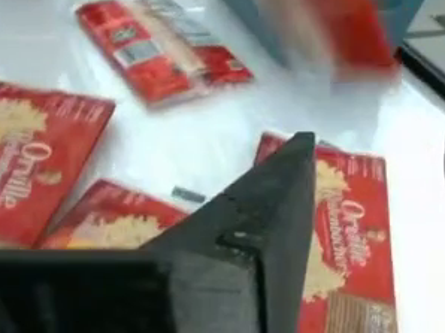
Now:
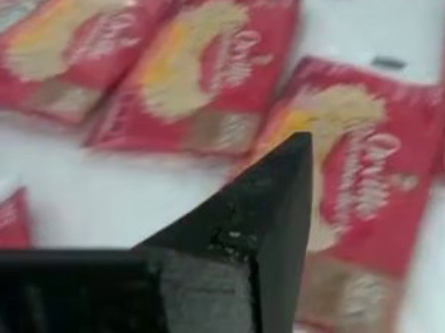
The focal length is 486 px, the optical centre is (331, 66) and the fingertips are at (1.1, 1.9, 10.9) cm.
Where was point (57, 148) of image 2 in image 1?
out of view
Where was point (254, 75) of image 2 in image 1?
[33, 197]
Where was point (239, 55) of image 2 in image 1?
[21, 171]
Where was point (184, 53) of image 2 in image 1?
out of view
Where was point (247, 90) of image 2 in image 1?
[20, 214]
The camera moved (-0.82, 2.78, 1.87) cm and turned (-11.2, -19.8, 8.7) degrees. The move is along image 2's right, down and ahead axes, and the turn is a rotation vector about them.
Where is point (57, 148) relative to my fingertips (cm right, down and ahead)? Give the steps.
Same point in image 1: out of view, so can't triangulate
Depth ≈ 29.3 cm
Right of the camera ≈ -16.7 cm
Down from the camera ≈ 5.0 cm
From the fingertips = (right, down, depth) − fingertips = (-16.7, 5.0, 29.3) − (1.1, 1.9, 10.9) = (-17.8, 3.1, 18.4) cm
Is that point where the fingertips would close? no
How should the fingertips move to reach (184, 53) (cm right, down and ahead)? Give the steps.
Same point in image 1: out of view, so can't triangulate
Depth ≈ 33.1 cm
Right of the camera = (x − centre x) × depth ÷ focal length = (184 − 331) × 33.1 ÷ 486 = -10.0 cm
Down from the camera = (y − centre y) × depth ÷ focal length = (53 − 66) × 33.1 ÷ 486 = -0.9 cm
From the fingertips = (right, down, depth) − fingertips = (-10.0, -0.9, 33.1) − (1.1, 1.9, 10.9) = (-11.1, -2.8, 22.2) cm
Is that point where the fingertips would close? no
